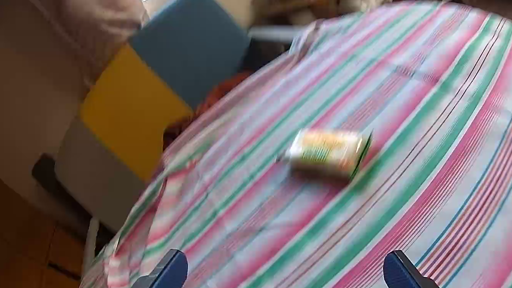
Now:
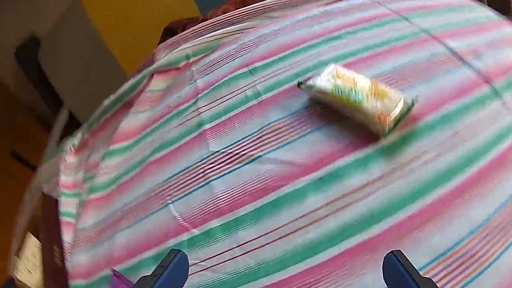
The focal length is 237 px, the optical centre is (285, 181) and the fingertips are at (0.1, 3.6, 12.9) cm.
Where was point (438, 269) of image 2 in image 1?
[426, 265]
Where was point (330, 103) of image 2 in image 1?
[303, 166]
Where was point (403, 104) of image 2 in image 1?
[361, 143]
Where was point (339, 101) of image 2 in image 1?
[310, 162]
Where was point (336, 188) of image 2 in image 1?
[325, 231]
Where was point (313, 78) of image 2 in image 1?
[287, 150]
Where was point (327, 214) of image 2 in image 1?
[322, 254]
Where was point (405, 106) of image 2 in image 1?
[364, 143]
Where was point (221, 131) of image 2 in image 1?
[232, 214]
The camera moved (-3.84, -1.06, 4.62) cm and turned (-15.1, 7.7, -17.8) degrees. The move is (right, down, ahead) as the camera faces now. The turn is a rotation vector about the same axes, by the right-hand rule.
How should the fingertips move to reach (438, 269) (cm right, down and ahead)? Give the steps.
Same point in image 1: (426, 265)
Lens distortion: too large to triangulate
Estimated depth ≈ 13.0 cm
Right of the camera ≈ 10.6 cm
Down from the camera ≈ 6.0 cm
Offset = (right, down, depth) - fingertips = (10.6, 6.0, 13.0) - (0.1, 3.6, 12.9) = (10.5, 2.4, 0.1) cm
Between the fingers? no
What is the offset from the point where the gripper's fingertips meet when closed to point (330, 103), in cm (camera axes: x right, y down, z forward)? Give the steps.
Same point in image 1: (303, 166)
Lens distortion: small
With the camera's turn undone = (303, 166) rotated by (15.1, -7.7, 17.8) degrees = (285, 103)
Shift in x = 285 - 330 = -45 px
Pixels from centre = 285 - 285 = 0 px
Depth = (focal length * move right - pixels from centre * move ahead) / shift = (237 * (-3.84) - 0 * 4.62) / (-45) = (-910.08 - 0) / (-45) = -910.08 / (-45) = 20.2 cm
Right of the camera ≈ 4.0 cm
Down from the camera ≈ -7.1 cm
Offset = (right, down, depth) - fingertips = (4.0, -7.1, 20.2) - (0.1, 3.6, 12.9) = (3.9, -10.7, 7.3) cm
Between the fingers? no
